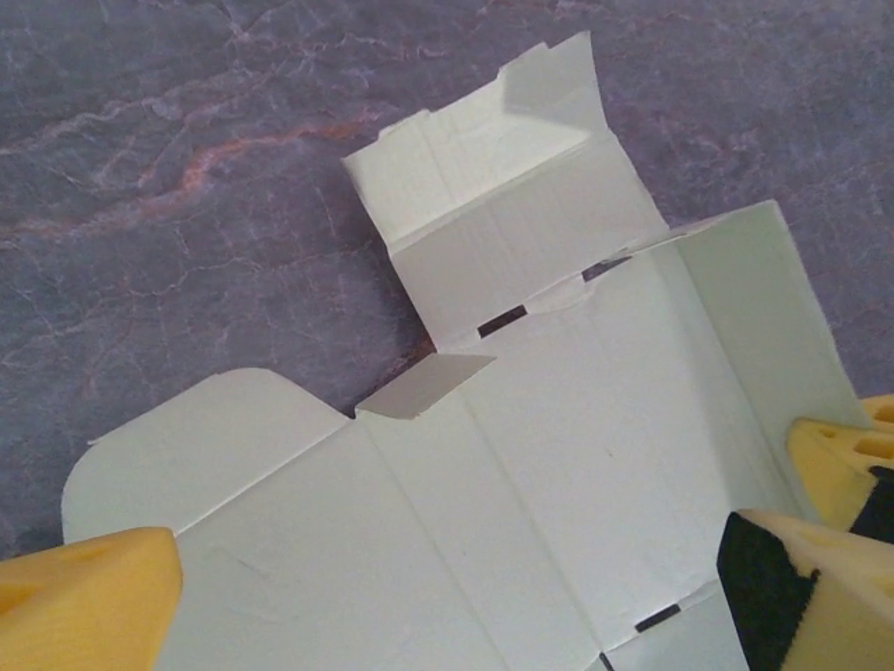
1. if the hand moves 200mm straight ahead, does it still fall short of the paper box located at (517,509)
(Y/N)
N
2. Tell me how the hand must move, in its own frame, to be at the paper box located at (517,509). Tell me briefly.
Shift 29mm right, 88mm down and 101mm forward.
